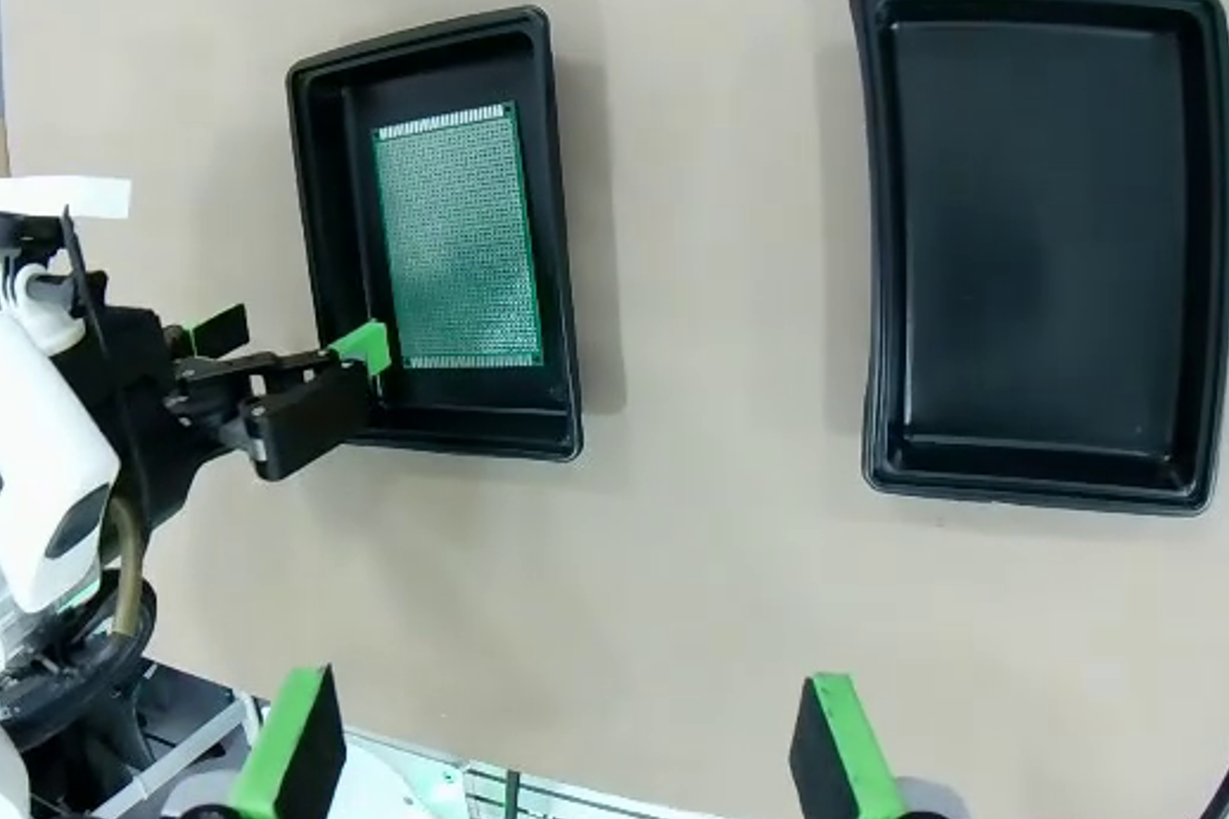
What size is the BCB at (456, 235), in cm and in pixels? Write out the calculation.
Real size ≈ 12.2 cm
Endpoints: (442, 113), (473, 368)
Size in the image = √((473 - 442)² + (368 - 113)²) = 257 px
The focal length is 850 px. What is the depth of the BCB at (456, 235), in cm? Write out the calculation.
Depth = focal length × real size / size in the image = 850 × 12.2 / 257 = 40.4 cm
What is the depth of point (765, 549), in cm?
36.7
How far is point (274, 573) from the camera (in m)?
0.519
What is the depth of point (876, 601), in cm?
35.1
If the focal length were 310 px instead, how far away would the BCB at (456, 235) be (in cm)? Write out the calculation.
Depth = focal length × real size / size in the image = 310 × 12.2 / 257 = 14.7 cm
